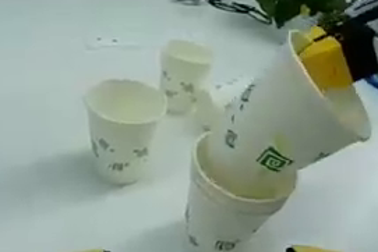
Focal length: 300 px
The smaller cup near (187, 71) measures 6.3cm across.
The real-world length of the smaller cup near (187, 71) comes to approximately 10.3cm.
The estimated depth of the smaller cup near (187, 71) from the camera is 36.9cm.
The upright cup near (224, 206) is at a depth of 17.9cm.
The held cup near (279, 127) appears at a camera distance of 14.7cm.
